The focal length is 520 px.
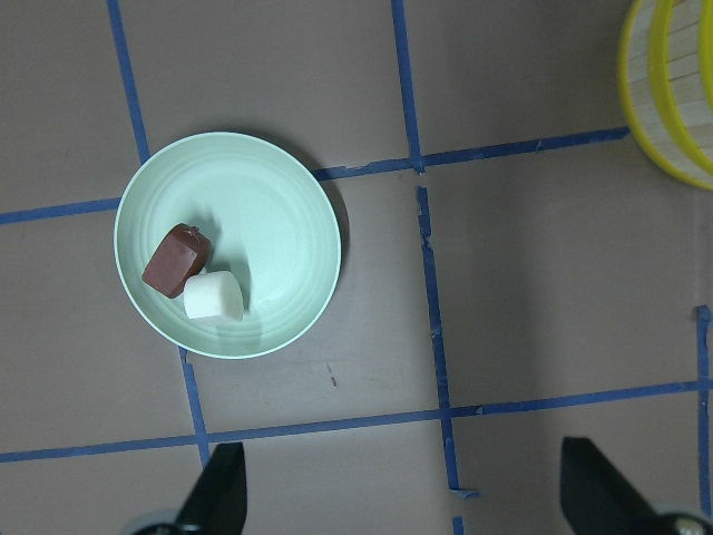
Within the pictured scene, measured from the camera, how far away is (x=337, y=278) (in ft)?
1.48

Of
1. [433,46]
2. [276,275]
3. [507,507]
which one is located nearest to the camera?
[433,46]

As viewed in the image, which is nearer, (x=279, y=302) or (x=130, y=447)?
(x=279, y=302)

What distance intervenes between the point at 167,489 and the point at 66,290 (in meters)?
0.22

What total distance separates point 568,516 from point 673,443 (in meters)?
0.44

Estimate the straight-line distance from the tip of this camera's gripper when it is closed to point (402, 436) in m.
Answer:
0.36

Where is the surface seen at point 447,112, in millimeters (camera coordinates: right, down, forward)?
(76, -137, 448)

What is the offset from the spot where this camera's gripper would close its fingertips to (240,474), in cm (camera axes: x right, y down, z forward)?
(-4.5, -0.1, -1.9)

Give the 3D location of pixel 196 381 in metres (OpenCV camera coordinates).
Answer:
(-0.159, 0.109, 0.504)

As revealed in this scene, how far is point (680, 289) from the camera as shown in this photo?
0.47 metres

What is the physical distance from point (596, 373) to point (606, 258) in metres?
0.11

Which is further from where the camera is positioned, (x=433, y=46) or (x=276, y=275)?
(x=276, y=275)

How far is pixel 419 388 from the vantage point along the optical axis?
0.49m

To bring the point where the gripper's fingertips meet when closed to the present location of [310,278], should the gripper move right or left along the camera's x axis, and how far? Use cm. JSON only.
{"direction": "left", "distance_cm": 5.7}

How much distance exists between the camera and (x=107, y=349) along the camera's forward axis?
50.2 centimetres

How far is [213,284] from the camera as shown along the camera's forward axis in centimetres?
42.9

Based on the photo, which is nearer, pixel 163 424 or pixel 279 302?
pixel 279 302

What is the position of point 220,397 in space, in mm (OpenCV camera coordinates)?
(-137, 125, 506)

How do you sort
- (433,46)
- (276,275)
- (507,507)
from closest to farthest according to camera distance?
(433,46)
(276,275)
(507,507)

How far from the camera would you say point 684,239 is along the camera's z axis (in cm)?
45.9

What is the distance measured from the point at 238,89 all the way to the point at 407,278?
22.4 centimetres

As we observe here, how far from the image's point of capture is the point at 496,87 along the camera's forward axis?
443 mm

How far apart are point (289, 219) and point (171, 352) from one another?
17.6 centimetres

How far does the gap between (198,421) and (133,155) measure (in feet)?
0.86

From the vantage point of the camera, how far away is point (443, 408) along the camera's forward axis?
19.61 inches

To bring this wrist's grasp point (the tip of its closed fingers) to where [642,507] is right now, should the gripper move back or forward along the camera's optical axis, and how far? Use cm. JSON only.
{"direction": "back", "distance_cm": 4.8}

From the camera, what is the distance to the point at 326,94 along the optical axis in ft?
1.48
